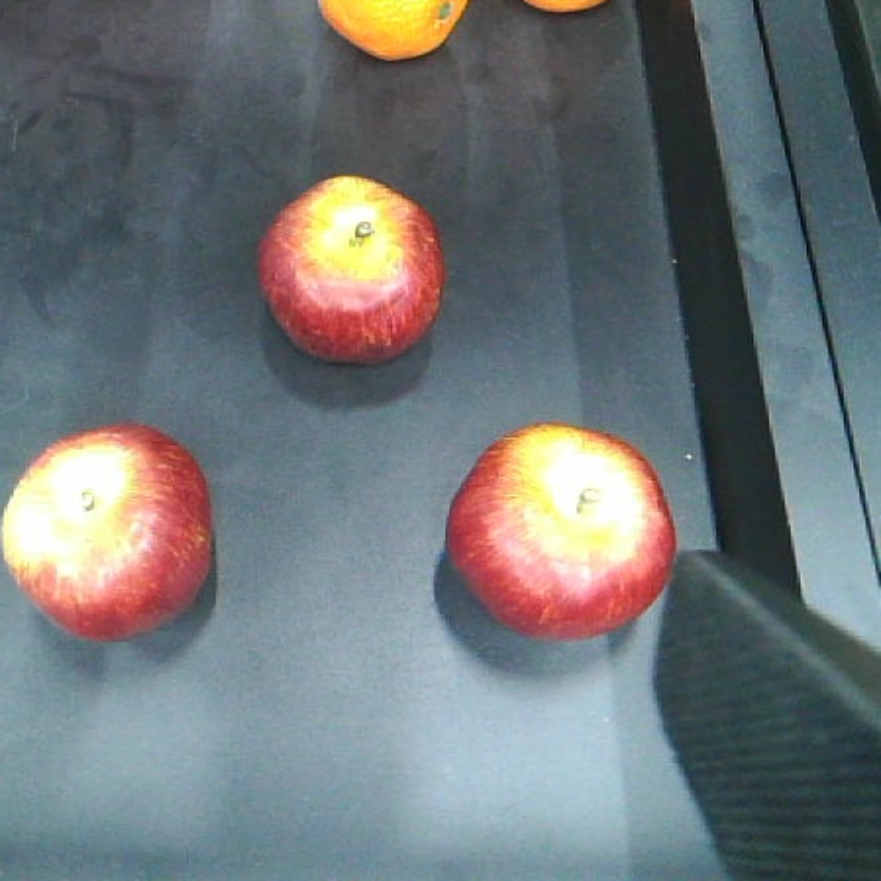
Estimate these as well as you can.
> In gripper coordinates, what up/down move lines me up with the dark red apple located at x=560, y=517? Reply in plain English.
Shift 9.0 centimetres down.
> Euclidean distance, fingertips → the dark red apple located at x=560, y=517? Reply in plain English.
It's 22.1 centimetres.
